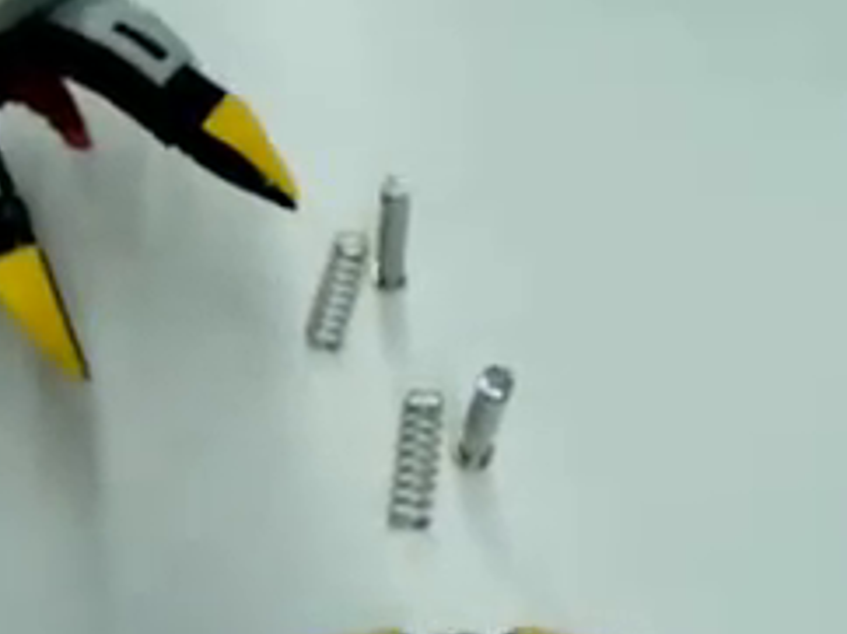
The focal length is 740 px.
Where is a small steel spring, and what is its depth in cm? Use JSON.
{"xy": [421, 436], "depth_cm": 27.5}
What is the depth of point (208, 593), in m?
0.231
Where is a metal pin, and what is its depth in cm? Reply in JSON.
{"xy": [491, 394], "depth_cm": 22.9}
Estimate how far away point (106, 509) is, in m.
0.243
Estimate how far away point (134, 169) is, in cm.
34.2
